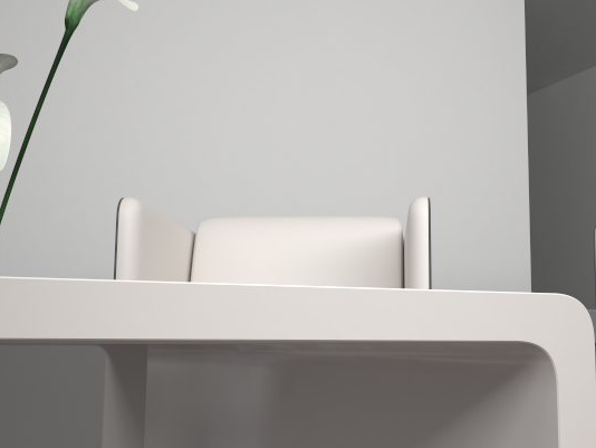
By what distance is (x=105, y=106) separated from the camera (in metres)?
4.30

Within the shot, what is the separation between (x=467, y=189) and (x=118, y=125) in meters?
1.72

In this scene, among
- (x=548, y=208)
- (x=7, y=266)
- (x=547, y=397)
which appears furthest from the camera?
(x=548, y=208)

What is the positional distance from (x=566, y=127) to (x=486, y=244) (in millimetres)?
2593

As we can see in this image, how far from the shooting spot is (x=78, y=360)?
2.05ft

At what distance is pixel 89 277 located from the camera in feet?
13.8

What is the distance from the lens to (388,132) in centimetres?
474

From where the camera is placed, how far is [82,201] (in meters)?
4.23

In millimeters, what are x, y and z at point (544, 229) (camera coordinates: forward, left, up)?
(7303, -1855, -43)

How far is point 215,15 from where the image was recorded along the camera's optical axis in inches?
178

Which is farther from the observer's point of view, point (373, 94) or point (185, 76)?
point (373, 94)

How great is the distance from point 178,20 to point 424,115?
128 centimetres

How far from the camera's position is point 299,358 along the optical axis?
0.51 m

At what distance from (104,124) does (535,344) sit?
411 cm

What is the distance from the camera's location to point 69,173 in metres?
4.22

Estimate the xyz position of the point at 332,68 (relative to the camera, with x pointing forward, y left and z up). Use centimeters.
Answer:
(468, -16, 74)

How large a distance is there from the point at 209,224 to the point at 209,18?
5.69 feet

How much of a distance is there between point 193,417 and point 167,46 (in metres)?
3.87

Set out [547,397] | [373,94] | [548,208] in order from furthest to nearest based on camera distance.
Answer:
1. [548,208]
2. [373,94]
3. [547,397]

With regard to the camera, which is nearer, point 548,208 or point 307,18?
point 307,18

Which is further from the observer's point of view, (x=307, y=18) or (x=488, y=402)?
(x=307, y=18)

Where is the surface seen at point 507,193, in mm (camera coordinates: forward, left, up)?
(4920, -1061, 153)

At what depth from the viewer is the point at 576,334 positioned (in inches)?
12.4
